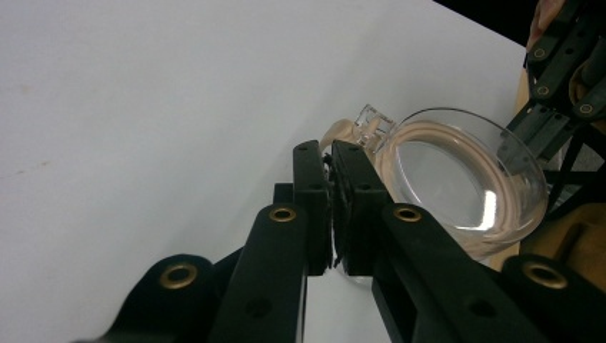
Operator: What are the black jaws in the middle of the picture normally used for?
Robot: They are used for gripping and picking things up.
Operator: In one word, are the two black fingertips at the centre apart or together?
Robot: Together
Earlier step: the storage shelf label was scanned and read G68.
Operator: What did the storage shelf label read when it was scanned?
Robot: The storage shelf label read G68.
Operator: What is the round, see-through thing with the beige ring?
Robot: A clear jar
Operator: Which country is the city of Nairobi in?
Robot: Nairobi is in Kenya.
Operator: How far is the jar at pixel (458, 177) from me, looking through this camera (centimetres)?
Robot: 17.7 centimeters
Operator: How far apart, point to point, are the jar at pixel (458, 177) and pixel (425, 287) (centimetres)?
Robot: 14.0 centimeters
